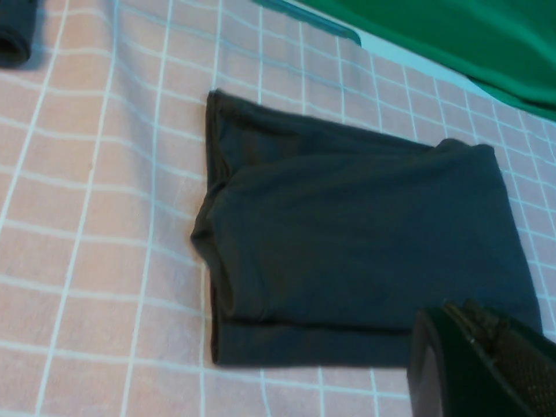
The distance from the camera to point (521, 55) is 67cm.
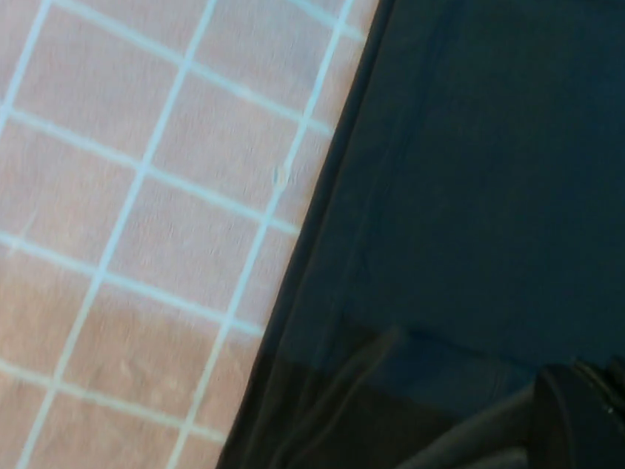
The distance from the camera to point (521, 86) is 27cm.
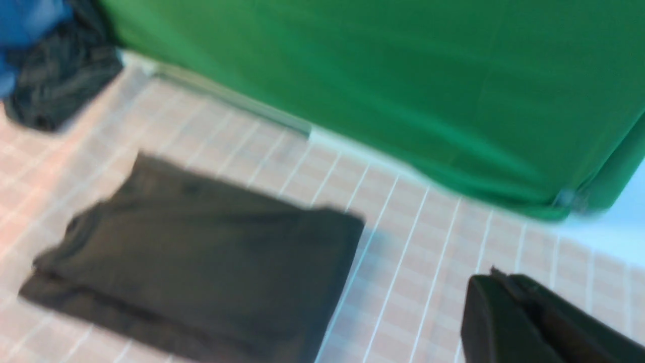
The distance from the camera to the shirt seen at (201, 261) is 58cm.
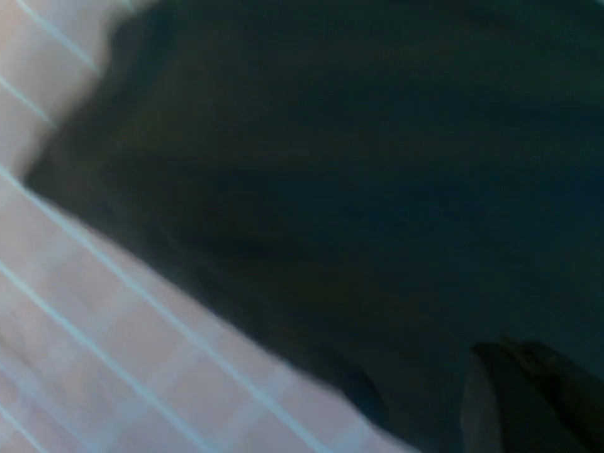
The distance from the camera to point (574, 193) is 27cm.
